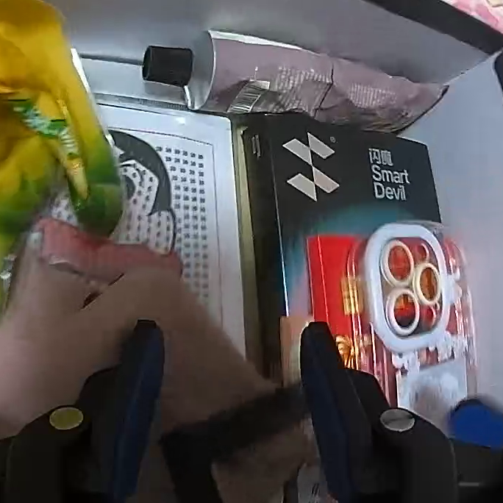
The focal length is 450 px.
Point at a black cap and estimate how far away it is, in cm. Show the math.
Pixel: (168, 66)
Edges: (142, 61), (192, 68)
Size in pixels = sqrt((192 - 142)**2 + (68 - 61)**2) = 50 px
Actual size ~ 1.8 cm
Distance from the camera = focal length * actual size / size in pixels = 450 * 1.8 / 50 = 16.2 cm
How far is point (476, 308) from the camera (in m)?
0.200
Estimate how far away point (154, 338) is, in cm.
11.3
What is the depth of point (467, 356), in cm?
19.0
